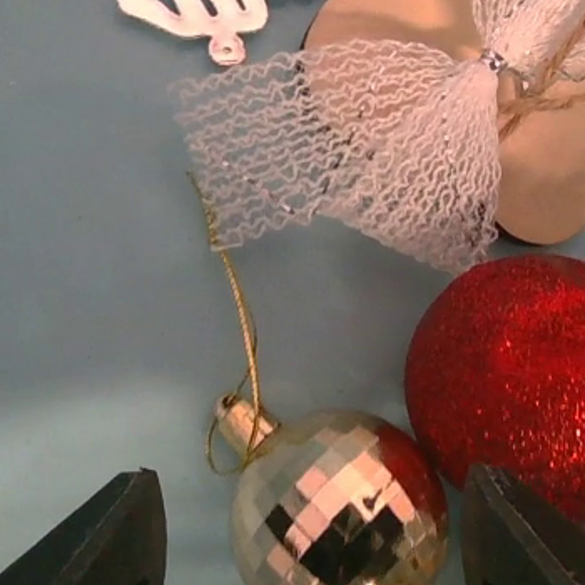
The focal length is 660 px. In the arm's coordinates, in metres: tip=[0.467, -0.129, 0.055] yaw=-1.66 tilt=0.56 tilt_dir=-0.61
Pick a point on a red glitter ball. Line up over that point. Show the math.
Red glitter ball: at (544, 371)
Where the gripper would land: (294, 485)
Error right in the image ≈ 0.038 m
Error up in the image ≈ 0.018 m
Image right, in the arm's axes = (cos(yaw), sin(yaw)) = (cos(-1.66), sin(-1.66)) = (-0.089, -0.996)
Image up, in the arm's axes = (-sin(yaw), cos(yaw)) = (0.996, -0.089)
Move = error right × image right + error up × image up = 0.038 × (-0.089, -0.996) + 0.018 × (0.996, -0.089) = (0.015, -0.039) m
Target = tip + move = (0.467, -0.129) + (0.015, -0.039) = (0.482, -0.168) m
Distance to move = √(0.015² + (-0.039)²) = 0.042 m
Lined up before moving (within 0.02 m)? 0.042 ≥ 0.02, so no
